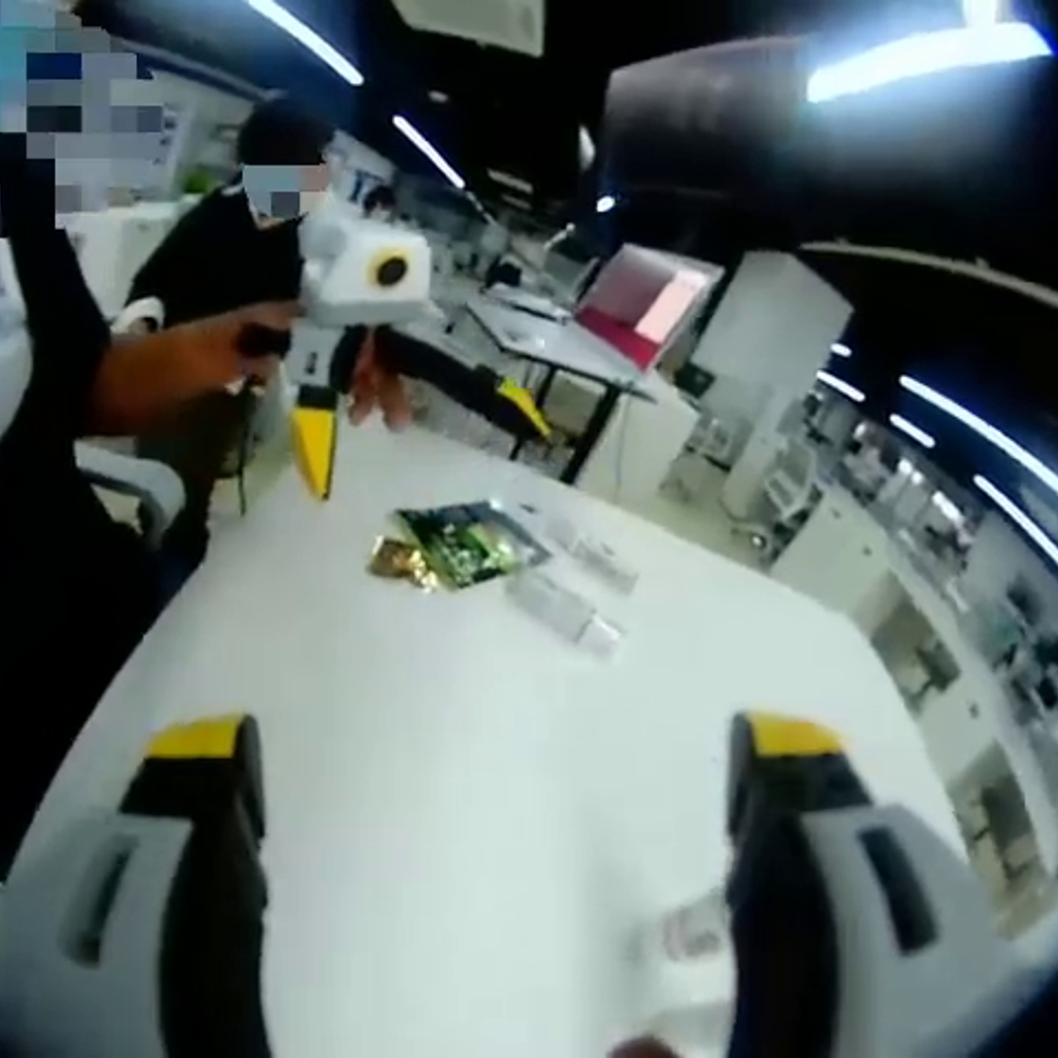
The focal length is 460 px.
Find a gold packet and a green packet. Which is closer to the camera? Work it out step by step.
Gold packet: at (395, 560), depth ≈ 42.7 cm
Green packet: at (474, 541), depth ≈ 50.1 cm
Depths: 42.7 < 50.1
Closer: gold packet
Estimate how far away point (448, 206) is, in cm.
485.4
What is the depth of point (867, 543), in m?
2.061
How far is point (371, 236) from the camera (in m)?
0.232
